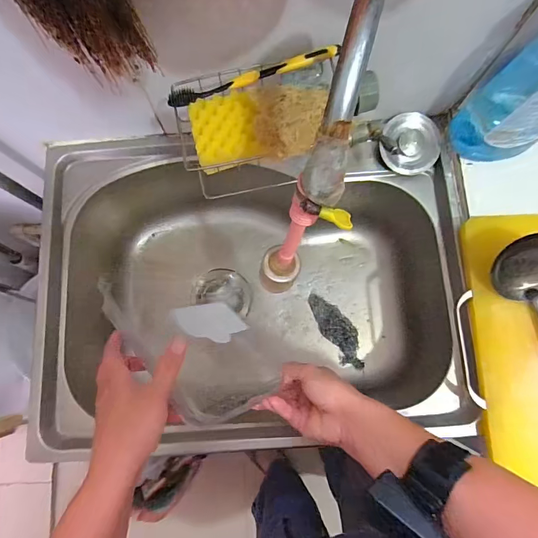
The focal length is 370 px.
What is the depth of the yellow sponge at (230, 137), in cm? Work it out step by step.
Edge pixels: (214, 96), (231, 167)
Real size across the line of sight ~ 7.4 cm
Size in pixels = sqrt((231 - 214)**2 + (167 - 96)**2) = 73 px
Distance from the camera = focal length * real size / size in pixels = 370 * 7.4 / 73 = 37.5 cm
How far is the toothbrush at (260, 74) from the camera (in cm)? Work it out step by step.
Edge pixels: (167, 102), (339, 52)
Real size across the line of sight ~ 18.1 cm
Size in pixels = sqrt((339 - 167)**2 + (102 - 52)**2) = 179 px
Distance from the camera = focal length * real size / size in pixels = 370 * 18.1 / 179 = 37.4 cm
